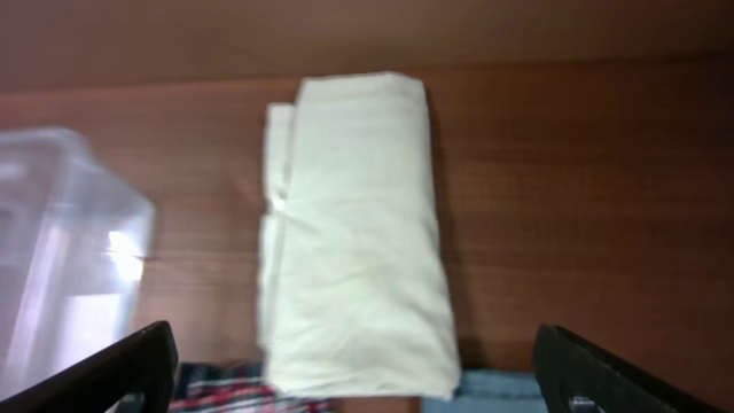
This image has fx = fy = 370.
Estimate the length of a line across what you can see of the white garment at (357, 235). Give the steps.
Actual size ≈ 17.6 cm
Opposite edges: (262, 235), (437, 235)
Apparent size = 437 − 262 = 175 px
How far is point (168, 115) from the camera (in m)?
0.48
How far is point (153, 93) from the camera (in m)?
0.49
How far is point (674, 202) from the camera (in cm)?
38.7
